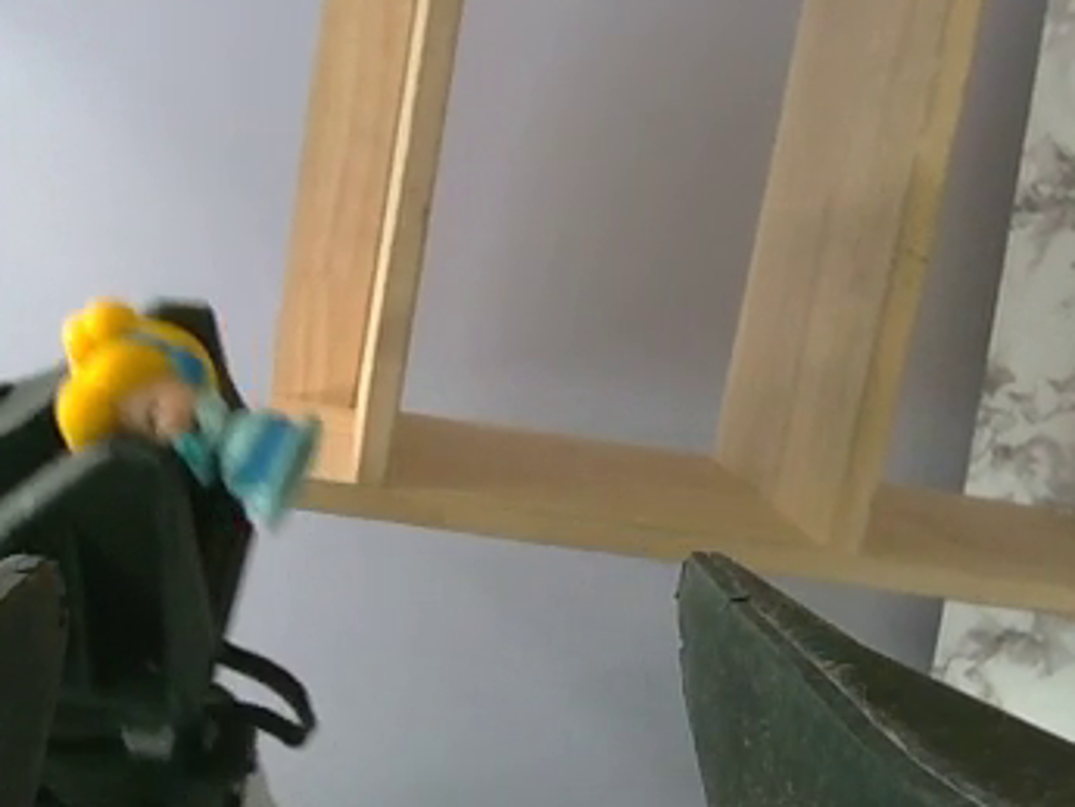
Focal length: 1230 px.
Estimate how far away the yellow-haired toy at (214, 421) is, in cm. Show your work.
Actual span: about 5.1 cm
Opposite edges: (70, 364), (310, 460)
Apparent span = sqrt((310 - 70)^2 + (460 - 364)^2) = 258 px
Distance = focal length * actual span / apparent span = 1230 * 5.1 / 258 = 24.3 cm
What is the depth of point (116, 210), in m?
0.847
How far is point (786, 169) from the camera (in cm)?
67.9
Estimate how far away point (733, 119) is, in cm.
86.1
